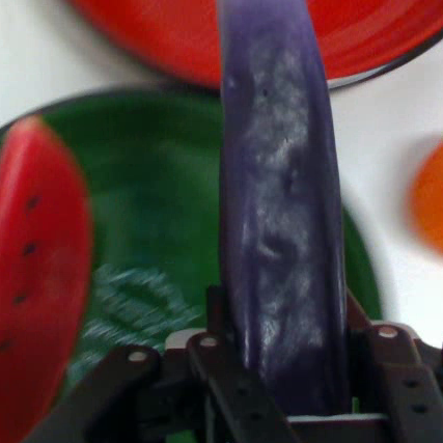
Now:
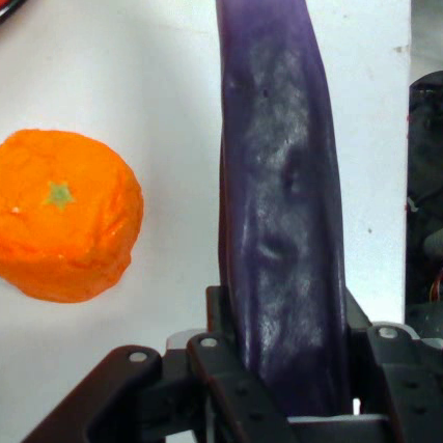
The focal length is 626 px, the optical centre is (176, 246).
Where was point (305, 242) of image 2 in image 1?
moved
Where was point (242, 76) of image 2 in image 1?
moved
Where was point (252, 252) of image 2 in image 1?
moved
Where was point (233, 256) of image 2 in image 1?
moved
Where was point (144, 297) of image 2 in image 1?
out of view
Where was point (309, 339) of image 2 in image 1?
moved
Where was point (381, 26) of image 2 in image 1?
out of view
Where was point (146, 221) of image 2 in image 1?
out of view
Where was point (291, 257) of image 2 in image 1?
moved
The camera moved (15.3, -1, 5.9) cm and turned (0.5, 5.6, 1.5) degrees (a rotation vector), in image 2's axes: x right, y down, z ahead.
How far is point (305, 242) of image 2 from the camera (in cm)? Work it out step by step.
In image 1: it moved, so can't triangulate
Depth ≈ 16.3 cm
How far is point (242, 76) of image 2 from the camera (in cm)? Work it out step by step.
In image 1: it moved, so can't triangulate
Depth ≈ 17.3 cm
